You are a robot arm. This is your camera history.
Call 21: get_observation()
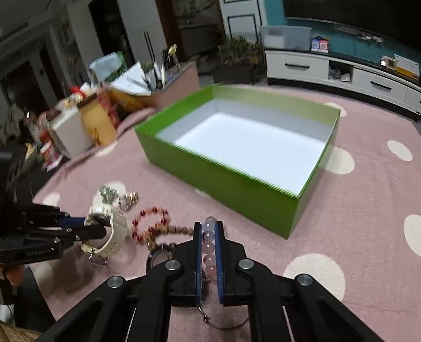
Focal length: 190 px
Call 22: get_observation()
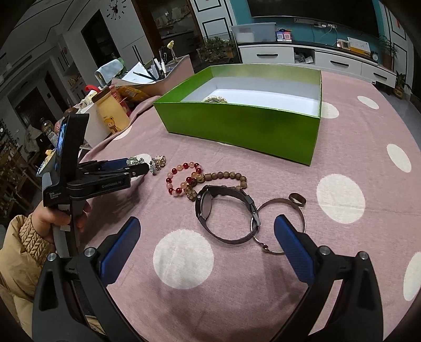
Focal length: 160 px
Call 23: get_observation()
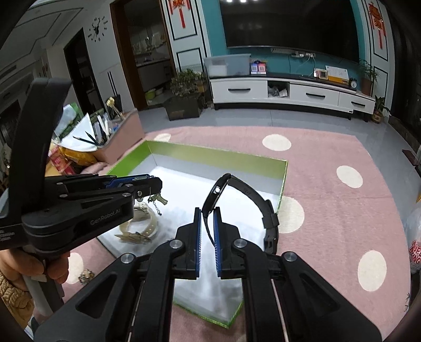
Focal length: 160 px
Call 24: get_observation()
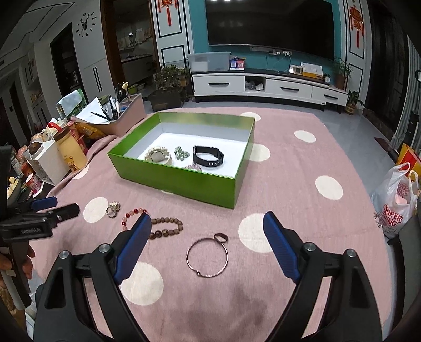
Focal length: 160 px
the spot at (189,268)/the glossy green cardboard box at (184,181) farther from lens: the glossy green cardboard box at (184,181)
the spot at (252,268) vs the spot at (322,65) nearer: the spot at (252,268)
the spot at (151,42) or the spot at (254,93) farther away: the spot at (151,42)
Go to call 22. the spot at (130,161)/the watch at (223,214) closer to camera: the watch at (223,214)
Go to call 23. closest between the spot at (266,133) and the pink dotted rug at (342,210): the pink dotted rug at (342,210)
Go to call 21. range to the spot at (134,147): 403mm
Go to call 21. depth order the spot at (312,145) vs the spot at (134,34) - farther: the spot at (134,34)
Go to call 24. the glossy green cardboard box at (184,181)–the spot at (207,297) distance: 181mm
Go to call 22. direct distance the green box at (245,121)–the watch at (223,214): 117mm
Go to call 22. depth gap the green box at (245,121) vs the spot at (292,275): 81mm
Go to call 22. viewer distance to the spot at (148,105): 457mm
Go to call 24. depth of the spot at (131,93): 2712mm
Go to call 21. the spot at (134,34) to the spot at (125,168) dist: 3083mm
